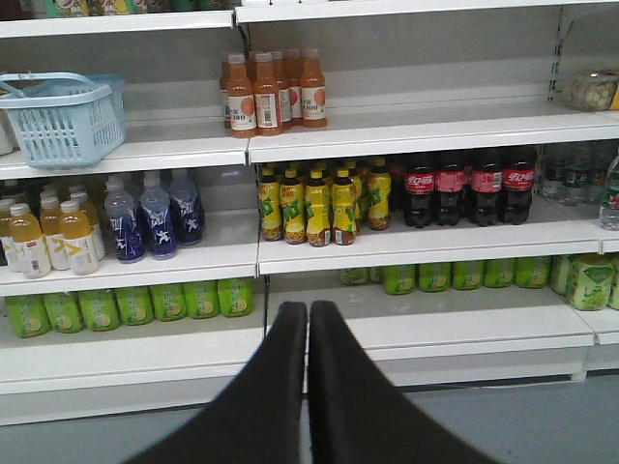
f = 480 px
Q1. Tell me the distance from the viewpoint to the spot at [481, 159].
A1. 110.8 cm

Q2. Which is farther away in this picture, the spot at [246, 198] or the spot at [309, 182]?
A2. the spot at [246, 198]

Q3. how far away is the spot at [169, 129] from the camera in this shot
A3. 116.7 cm

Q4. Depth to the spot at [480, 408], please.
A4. 127.8 cm

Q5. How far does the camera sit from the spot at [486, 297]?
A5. 124.4 cm

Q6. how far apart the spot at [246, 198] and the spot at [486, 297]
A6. 68.8 cm

